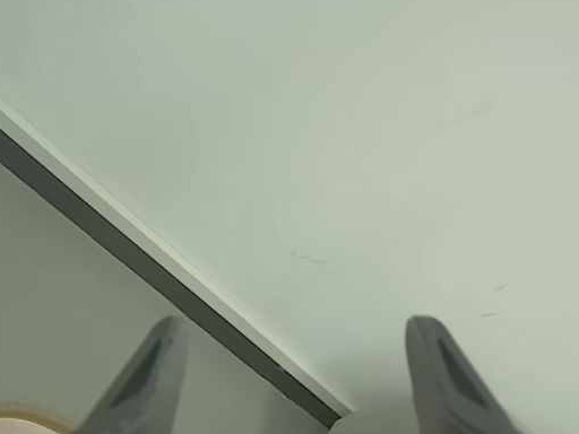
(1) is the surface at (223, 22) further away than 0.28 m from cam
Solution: Yep
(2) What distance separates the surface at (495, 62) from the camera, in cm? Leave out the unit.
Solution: 55.8
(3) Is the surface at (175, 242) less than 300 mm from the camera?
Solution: Nope
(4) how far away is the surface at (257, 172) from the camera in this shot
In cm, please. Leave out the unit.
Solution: 62.6
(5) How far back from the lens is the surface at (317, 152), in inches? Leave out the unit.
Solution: 24.1
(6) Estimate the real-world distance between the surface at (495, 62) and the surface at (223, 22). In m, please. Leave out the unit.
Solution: 0.267
